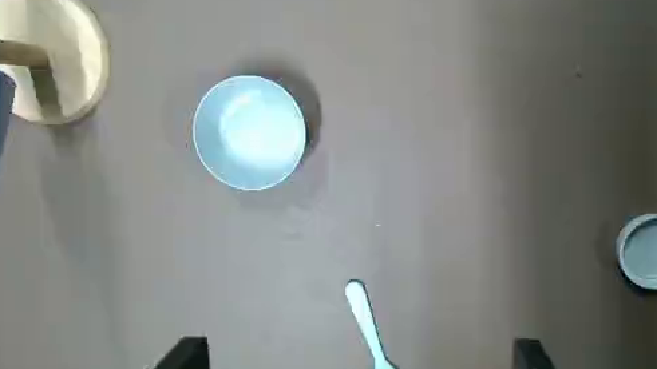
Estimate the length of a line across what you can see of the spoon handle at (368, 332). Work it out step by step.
Physical size ≈ 10.3 cm
Endpoints: (352, 281), (378, 361)
Size in the image = √((378 - 352)² + (361 - 281)²) = 84 px
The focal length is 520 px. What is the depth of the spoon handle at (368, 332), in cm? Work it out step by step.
Distance from the camera = focal length × physical size / size in the image = 520 × 10.3 / 84 = 63.8 cm
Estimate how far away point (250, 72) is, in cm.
57.9
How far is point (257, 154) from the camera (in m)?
0.589
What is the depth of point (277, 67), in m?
0.577
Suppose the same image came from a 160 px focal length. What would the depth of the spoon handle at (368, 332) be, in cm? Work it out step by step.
Distance from the camera = focal length × physical size / size in the image = 160 × 10.3 / 84 = 19.6 cm
